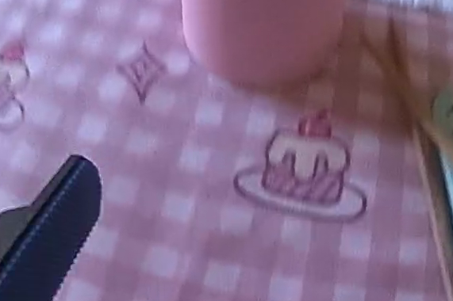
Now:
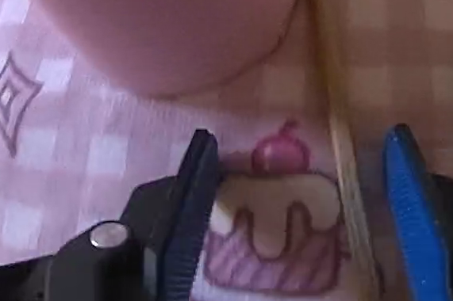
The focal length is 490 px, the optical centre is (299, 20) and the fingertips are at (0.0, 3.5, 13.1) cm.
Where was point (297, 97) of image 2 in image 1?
[328, 101]
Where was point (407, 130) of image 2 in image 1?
[388, 129]
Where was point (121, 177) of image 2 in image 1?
[217, 125]
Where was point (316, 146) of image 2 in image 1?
[336, 127]
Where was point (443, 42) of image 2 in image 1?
[416, 89]
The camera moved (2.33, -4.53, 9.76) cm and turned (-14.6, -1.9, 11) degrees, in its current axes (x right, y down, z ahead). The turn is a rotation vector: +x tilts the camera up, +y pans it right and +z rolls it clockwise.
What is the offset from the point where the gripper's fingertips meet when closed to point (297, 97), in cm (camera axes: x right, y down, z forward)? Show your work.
Same point in image 1: (328, 101)
Lens distortion: small
Corrected for the turn = (328, 101) rotated by (14.6, 1.9, -11) degrees = (347, -32)
Shift in y = -32 - 97 = -129 px
Pixels from centre = -32 - 20 = -52 px
Depth = (focal length × move down - pixels from centre × move ahead) / shift = (490 × (-4.53) - (-52) × 9.76) / (-129) = (-2219.7 - (-507.52)) / (-129) = -1712.18 / (-129) = 13.3 cm
Right of the camera = (x - centre x) × depth / focal length = (297 - 299) × 13.3 / 490 = -0.1 cm
Down from the camera = (y - centre y) × depth / focal length = (97 - 20) × 13.3 / 490 = 2.1 cm
From the fingertips = (right, down, depth) - fingertips = (-0.1, 2.1, 13.3) - (0.0, 3.5, 13.1) = (-0.1, -1.4, 0.2) cm
Between the fingers? maybe
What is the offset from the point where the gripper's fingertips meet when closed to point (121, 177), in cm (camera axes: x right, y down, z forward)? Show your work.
Same point in image 1: (217, 125)
Lens distortion: large, but it mostly cancels out here
Corrected for the turn = (217, 125) rotated by (14.6, 1.9, -11) degrees = (245, 11)
Shift in y = 11 - 177 = -166 px
Pixels from centre = 11 - 20 = -9 px
Depth = (focal length × move down - pixels from centre × move ahead) / shift = (490 × (-4.53) - (-9) × 9.76) / (-166) = (-2219.7 - (-87.84)) / (-166) = -2131.86 / (-166) = 12.8 cm
Right of the camera ≈ -5.1 cm
Down from the camera ≈ 4.5 cm
From the fingertips = (right, down, depth) - fingertips = (-5.1, 4.5, 12.8) - (0.0, 3.5, 13.1) = (-5.1, 1.0, -0.3) cm
Between the fingers? no
